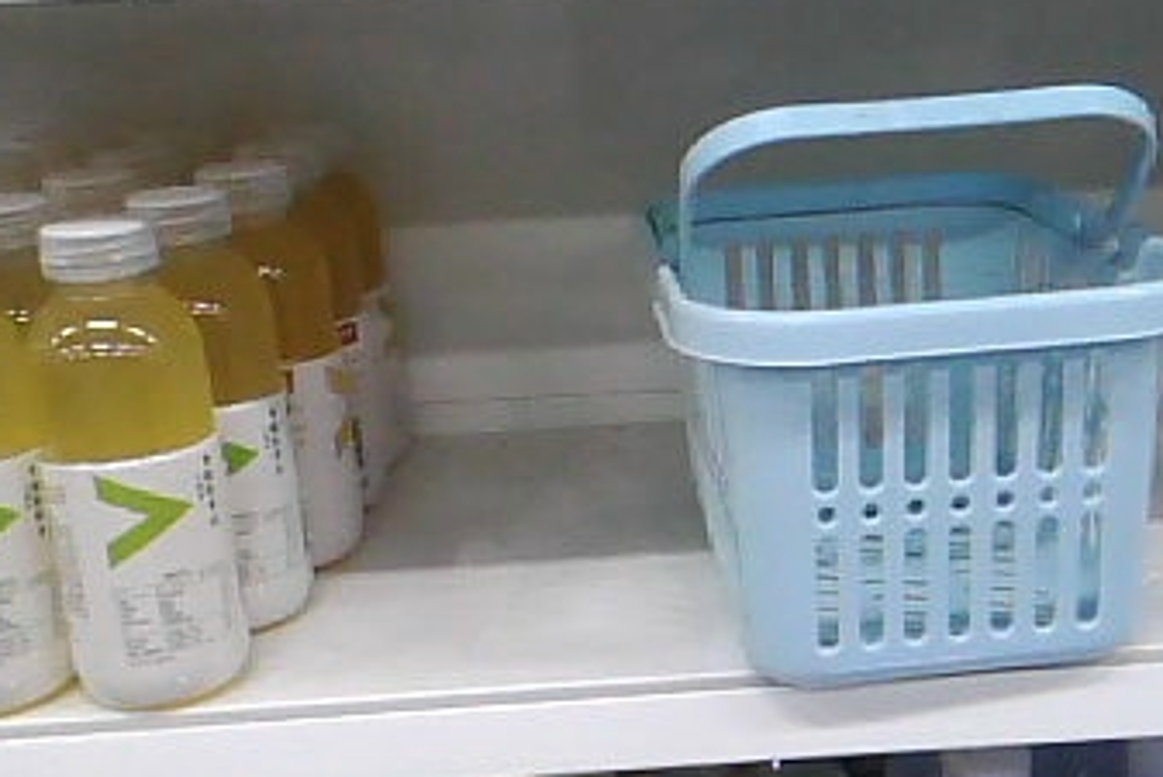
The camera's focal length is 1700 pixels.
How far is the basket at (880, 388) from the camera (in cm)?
61.6
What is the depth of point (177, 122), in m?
0.92
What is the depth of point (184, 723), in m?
0.65
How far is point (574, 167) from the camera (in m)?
0.94
